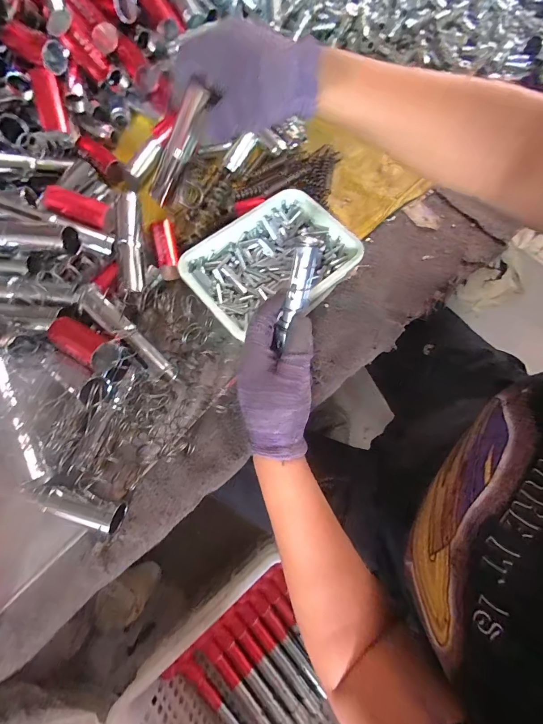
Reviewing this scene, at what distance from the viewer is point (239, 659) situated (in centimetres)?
72.3

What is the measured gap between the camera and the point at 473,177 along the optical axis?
0.970 feet

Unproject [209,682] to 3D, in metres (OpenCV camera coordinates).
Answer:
(-0.129, 0.673, 0.713)

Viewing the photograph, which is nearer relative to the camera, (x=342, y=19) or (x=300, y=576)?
(x=300, y=576)

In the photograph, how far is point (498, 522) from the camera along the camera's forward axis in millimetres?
212

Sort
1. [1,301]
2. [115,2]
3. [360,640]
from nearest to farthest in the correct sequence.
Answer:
[360,640] < [1,301] < [115,2]

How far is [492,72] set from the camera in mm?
501

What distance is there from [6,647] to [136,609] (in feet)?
1.347

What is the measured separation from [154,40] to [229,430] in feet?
1.680

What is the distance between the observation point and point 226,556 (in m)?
0.807

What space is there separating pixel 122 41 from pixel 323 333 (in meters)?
0.437

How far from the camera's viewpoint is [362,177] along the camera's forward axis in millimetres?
464

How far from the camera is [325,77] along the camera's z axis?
0.276 m

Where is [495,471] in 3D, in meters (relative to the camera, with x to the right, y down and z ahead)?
(0.152, 0.074, 0.230)

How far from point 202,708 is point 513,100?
1.069 meters

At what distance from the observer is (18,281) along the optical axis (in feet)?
1.089

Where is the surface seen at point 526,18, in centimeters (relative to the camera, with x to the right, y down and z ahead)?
(39.5, -53.2, 52.5)

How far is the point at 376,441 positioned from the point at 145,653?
705 millimetres

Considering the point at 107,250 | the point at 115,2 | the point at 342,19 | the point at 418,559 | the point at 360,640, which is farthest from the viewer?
the point at 342,19

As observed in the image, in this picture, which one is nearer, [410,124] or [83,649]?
[410,124]

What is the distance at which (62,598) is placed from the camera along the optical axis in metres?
0.286

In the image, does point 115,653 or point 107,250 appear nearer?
point 107,250

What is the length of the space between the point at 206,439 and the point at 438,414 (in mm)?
326
